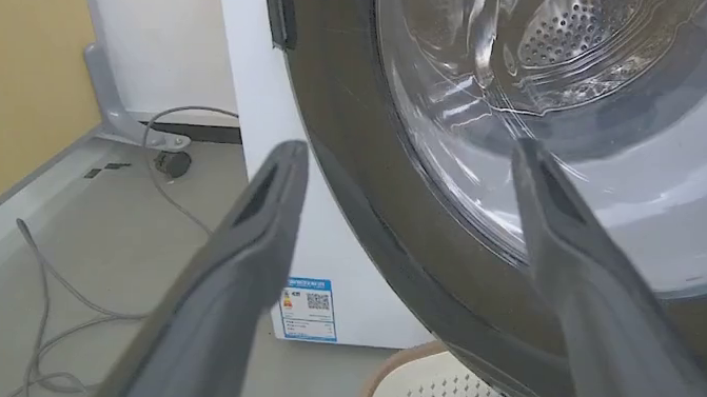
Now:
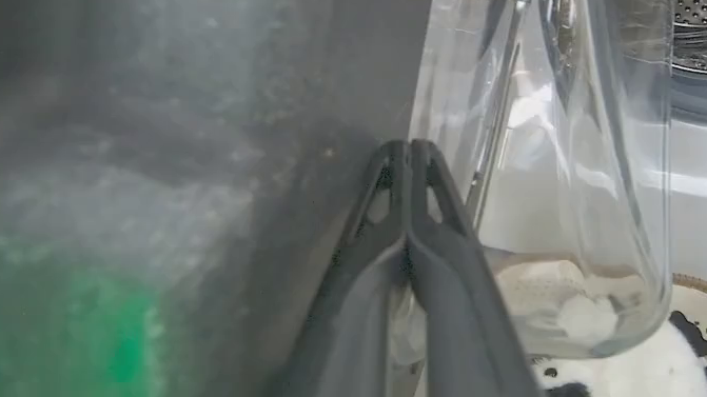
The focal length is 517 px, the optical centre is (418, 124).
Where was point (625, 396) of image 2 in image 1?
out of view
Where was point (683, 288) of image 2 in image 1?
hidden
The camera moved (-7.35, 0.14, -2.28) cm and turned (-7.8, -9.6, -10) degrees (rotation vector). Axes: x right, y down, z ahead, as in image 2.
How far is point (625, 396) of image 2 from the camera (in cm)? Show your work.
Match in image 1: out of view, so can't triangulate
Estimated depth ≈ 48.9 cm
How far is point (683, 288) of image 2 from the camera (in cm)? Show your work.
Match in image 1: hidden, so can't triangulate
Estimated depth ≈ 55.4 cm
